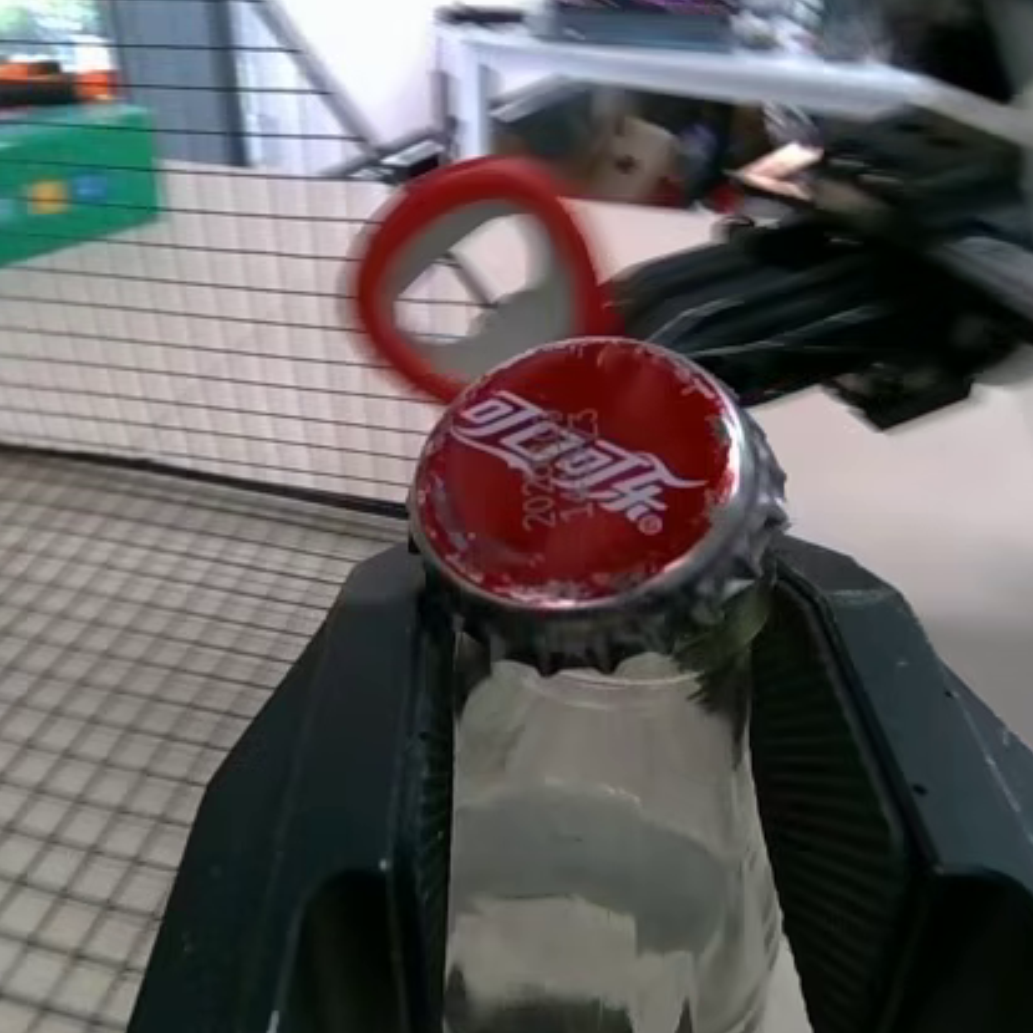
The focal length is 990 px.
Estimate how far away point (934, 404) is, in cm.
19.8
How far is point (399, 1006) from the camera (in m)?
0.063
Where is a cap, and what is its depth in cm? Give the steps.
Location: (596, 491)
Endpoints: (456, 600), (733, 401)
Apparent span = √((733 - 456)² + (600 - 401)²) = 341 px
Physical span ≈ 3.0 cm
Distance = focal length × physical span / apparent span = 990 × 3.0 / 341 = 8.7 cm
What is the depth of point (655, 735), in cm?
8.5
